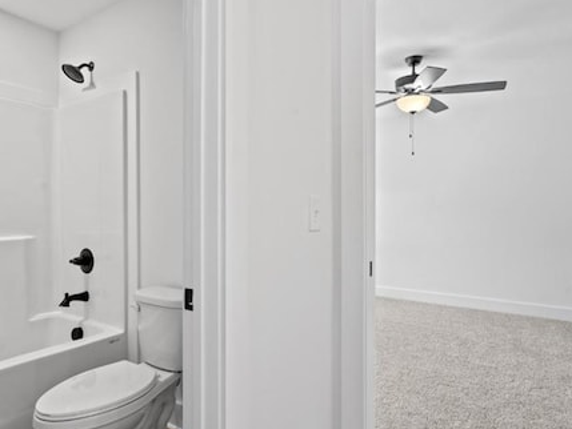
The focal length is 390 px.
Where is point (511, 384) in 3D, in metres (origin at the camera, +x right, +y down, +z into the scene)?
(1.42, 1.08, 2.59)

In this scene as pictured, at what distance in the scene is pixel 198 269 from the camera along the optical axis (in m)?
0.96

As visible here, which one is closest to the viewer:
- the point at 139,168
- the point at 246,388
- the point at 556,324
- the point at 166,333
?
the point at 246,388

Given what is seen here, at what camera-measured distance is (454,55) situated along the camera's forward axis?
156 inches

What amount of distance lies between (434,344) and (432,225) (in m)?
1.70

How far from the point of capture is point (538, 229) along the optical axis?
401 cm

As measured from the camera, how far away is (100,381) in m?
1.57

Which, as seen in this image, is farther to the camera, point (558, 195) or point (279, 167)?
point (558, 195)

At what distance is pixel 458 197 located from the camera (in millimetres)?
4452

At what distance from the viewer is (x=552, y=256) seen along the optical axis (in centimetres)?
396

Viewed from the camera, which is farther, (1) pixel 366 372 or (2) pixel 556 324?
(2) pixel 556 324

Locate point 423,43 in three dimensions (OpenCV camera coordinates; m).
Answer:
(1.25, -1.57, 3.66)

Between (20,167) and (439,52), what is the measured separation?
370cm

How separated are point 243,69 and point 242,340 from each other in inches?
27.3

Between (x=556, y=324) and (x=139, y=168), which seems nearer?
(x=139, y=168)

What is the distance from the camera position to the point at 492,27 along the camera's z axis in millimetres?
3406

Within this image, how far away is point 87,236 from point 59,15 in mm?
1280

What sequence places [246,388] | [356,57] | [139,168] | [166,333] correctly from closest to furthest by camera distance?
[246,388] < [356,57] < [166,333] < [139,168]

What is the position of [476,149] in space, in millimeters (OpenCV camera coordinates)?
(2017, -689, 4299)

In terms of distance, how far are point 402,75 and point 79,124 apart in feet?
10.8

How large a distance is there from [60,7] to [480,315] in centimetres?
440

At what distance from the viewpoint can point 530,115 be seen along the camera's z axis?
399cm

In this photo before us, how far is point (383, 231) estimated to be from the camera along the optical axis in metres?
5.00
